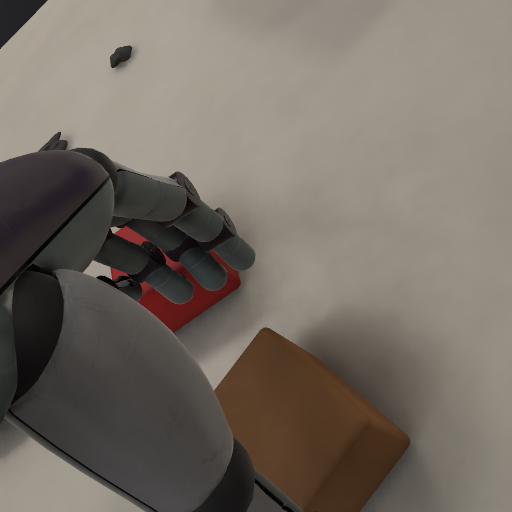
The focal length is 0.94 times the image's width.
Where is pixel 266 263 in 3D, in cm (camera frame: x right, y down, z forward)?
(0.6, 0.4, 28.1)

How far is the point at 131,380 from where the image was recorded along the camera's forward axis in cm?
8.3

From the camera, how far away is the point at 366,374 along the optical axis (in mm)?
219

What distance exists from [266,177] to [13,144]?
0.414 meters

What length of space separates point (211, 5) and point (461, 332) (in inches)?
15.47

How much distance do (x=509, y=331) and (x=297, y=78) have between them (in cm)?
22.4

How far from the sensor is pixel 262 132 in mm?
335

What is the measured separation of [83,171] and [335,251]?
169mm

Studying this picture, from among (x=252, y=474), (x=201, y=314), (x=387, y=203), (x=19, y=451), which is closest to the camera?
(x=252, y=474)

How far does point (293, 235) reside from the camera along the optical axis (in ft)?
0.915

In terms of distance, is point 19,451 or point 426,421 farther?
point 19,451

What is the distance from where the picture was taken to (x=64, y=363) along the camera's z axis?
0.253 feet

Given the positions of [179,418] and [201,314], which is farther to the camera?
[201,314]

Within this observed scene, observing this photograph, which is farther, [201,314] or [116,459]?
[201,314]

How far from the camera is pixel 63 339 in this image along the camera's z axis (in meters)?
0.078

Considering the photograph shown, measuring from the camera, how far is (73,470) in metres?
0.294

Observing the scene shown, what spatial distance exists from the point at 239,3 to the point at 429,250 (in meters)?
0.316

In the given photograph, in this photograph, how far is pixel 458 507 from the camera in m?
0.178

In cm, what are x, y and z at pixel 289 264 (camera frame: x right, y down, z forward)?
(1.9, 0.5, 27.1)

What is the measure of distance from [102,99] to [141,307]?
0.465 m

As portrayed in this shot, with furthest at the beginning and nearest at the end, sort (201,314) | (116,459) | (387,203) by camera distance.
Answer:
1. (201,314)
2. (387,203)
3. (116,459)

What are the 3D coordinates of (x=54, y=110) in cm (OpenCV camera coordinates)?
(-23.3, -16.9, 56.1)

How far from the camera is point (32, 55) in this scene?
0.698m
